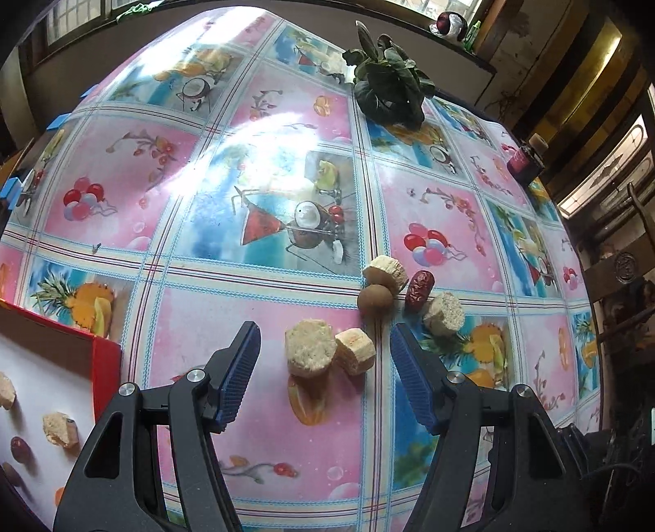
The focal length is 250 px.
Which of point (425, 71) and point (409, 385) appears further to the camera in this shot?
point (425, 71)

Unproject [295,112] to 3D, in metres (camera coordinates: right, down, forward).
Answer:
(-0.032, -0.173, 0.243)

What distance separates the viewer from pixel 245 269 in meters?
0.155

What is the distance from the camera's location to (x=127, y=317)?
0.398ft

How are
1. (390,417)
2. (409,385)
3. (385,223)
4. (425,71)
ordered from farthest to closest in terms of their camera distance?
(425,71) > (385,223) > (390,417) > (409,385)

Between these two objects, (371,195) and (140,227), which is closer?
(140,227)

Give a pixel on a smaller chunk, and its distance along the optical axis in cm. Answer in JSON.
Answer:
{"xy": [355, 355], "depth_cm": 12.2}

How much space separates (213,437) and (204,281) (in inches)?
3.71

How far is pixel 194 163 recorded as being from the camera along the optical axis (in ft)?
0.603

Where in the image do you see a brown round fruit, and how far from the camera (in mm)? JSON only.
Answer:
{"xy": [375, 300], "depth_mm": 144}

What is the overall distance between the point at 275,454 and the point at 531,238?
37.1 cm

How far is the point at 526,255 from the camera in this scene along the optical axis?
236 millimetres

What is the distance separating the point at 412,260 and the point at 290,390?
0.422 ft

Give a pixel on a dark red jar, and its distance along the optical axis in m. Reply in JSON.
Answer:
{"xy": [524, 158], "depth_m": 0.294}

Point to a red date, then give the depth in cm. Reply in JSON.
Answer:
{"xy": [418, 285], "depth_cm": 16.1}

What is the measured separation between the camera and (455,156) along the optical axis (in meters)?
0.287

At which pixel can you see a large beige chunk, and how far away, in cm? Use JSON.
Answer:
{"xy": [307, 348], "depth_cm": 11.7}

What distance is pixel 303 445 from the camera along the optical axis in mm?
116

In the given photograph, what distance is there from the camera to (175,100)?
17.9 centimetres

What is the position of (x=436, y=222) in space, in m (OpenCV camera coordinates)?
(0.102, -0.041, 0.212)

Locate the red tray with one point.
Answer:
(105, 368)

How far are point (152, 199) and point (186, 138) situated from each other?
0.070 m

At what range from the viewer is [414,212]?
0.211 m
